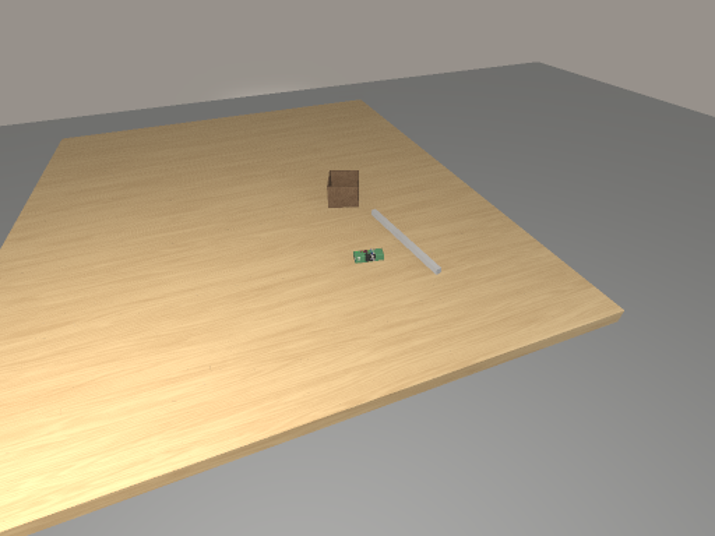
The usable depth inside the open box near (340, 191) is 5 cm.
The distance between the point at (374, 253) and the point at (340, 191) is 20 cm.
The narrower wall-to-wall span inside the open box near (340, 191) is 6 cm.
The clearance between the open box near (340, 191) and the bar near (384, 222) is 4 cm.
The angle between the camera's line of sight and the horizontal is 40°.
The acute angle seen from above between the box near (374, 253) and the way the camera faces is 80°.
